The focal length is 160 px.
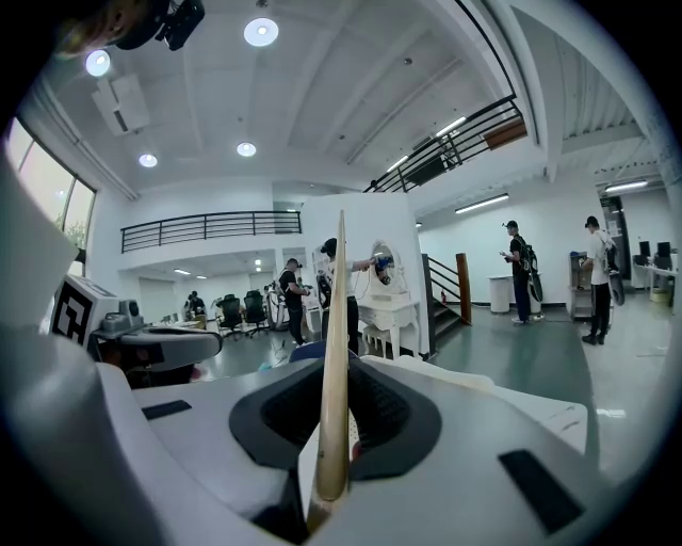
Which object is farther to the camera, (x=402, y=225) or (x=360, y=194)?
(x=360, y=194)

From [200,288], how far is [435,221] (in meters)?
8.675

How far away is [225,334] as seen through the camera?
3498 millimetres

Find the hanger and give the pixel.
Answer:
(336, 353)

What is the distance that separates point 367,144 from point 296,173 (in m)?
2.830

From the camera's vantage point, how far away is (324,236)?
343.6cm

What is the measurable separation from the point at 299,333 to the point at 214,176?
212.46 inches

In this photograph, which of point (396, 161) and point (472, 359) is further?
point (396, 161)

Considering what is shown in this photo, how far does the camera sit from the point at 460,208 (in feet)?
9.892

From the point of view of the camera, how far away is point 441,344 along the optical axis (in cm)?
206.1

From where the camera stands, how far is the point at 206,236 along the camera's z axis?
3.782m

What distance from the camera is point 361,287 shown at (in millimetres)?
2536

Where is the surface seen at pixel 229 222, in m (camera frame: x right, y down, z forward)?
(-3.326, -1.620, 4.088)

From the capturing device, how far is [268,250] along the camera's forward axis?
4.498 m

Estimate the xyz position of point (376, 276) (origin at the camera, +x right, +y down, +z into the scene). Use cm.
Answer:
(50.6, 0.1, 227.0)

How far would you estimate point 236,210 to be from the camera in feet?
13.670

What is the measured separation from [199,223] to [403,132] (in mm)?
7406

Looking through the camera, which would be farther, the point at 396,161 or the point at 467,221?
the point at 396,161
